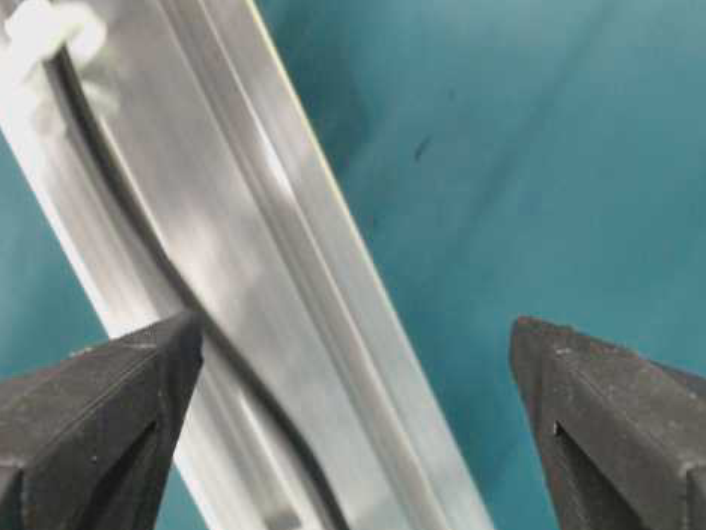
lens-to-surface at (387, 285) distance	25.2 centimeters
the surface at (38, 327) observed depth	23.3 centimeters
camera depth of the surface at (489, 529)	23.8 centimeters
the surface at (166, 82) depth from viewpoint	21.3 centimeters
